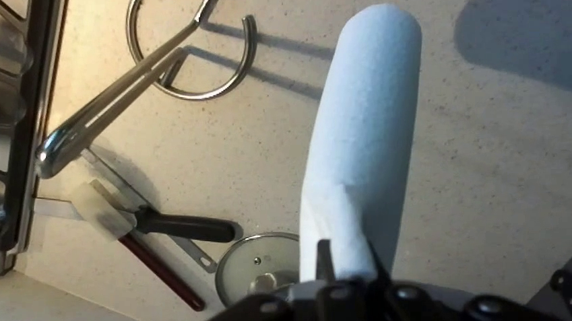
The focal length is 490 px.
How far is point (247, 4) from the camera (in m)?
0.505
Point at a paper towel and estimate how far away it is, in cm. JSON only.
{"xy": [352, 205], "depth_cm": 16.7}
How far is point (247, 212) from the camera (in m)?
0.635
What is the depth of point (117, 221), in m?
0.649
